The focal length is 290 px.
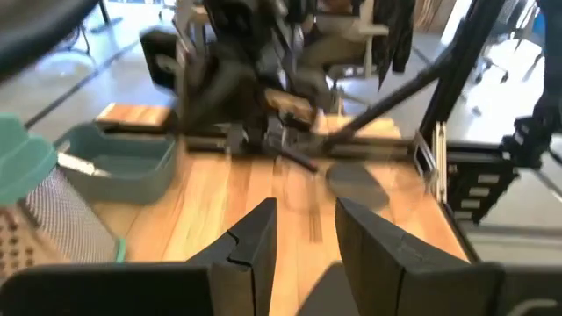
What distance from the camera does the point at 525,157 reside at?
622 millimetres

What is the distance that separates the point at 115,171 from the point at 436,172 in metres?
0.63

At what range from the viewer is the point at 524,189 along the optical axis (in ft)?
6.08

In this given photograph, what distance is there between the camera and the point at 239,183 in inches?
21.80

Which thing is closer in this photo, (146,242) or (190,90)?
(190,90)

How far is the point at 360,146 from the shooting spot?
2.110 ft

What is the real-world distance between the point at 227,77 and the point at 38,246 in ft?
0.84

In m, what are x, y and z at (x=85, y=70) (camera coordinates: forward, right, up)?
(2.784, -1.951, 0.892)

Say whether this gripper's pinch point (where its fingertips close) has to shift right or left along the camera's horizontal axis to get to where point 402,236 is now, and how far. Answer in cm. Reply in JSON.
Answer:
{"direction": "right", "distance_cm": 2.0}

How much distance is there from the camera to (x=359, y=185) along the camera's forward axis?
0.55 m

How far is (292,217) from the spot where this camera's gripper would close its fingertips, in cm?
39.4

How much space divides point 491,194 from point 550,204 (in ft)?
5.33

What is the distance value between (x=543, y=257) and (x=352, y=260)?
1.96 metres

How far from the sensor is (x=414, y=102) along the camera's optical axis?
0.58 m

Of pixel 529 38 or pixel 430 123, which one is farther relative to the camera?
pixel 529 38

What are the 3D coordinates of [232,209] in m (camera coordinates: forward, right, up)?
(0.502, -0.089, -0.086)

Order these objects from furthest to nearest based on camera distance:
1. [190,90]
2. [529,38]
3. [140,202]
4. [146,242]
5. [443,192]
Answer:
[529,38] → [443,192] → [140,202] → [146,242] → [190,90]

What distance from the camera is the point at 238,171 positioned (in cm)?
57.9

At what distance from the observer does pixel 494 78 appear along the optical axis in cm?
321.4

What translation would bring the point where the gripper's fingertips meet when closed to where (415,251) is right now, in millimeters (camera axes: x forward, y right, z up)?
(-46, 20, -1)

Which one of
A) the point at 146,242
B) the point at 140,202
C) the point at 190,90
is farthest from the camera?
the point at 140,202

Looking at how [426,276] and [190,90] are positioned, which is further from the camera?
[190,90]

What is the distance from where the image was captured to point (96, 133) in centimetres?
56.0

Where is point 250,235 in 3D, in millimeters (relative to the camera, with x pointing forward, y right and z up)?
(73, -8, -19)

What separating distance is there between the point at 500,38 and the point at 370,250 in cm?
403.2

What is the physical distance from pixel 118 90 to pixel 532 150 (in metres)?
2.83

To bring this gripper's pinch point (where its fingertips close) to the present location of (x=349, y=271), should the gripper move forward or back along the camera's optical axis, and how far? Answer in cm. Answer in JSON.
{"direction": "back", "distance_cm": 2.0}
